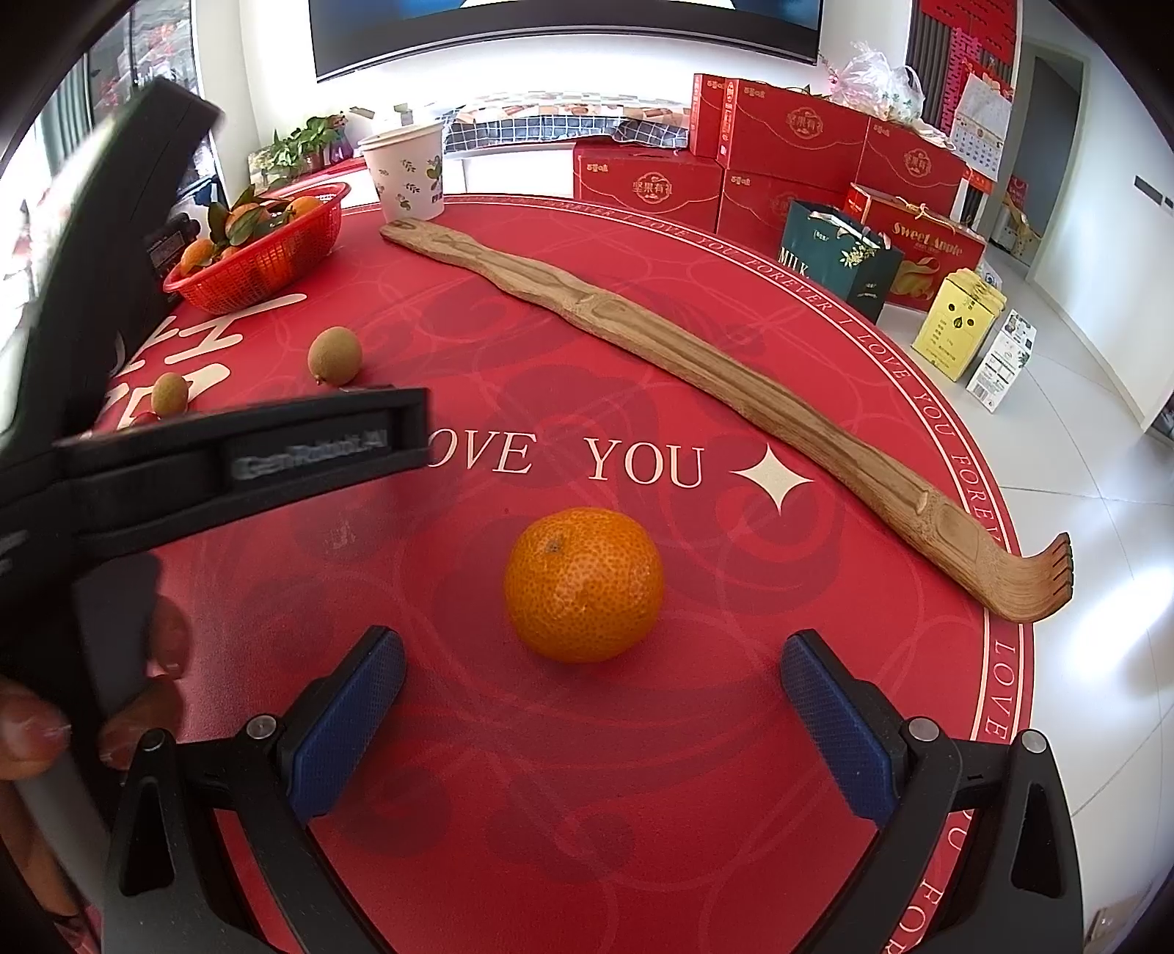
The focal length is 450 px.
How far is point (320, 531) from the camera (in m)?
0.134
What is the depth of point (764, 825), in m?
0.086
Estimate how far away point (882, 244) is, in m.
0.807
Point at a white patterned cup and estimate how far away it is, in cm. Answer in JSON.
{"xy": [406, 171], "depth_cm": 25.8}
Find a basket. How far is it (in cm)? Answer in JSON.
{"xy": [265, 257], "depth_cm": 20.9}
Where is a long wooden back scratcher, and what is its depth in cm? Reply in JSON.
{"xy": [661, 346], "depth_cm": 17.7}
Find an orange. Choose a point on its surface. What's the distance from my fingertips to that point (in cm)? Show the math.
Where the fingertips would meet: pixel (595, 626), depth: about 12.9 cm
Orange: pixel (584, 584), depth: about 9.2 cm
Ahead = object depth - fingertip depth = 9.2 - 12.9 = -3.7 cm
Right of the fingertips: about -0.3 cm
Down from the fingertips: about -2.0 cm
Total distance = sqrt(ahead^2 + right^2 + down^2) = sqrt((-3.7)^2 + (-0.3)^2 + (-2.0)^2) = 4.2 cm
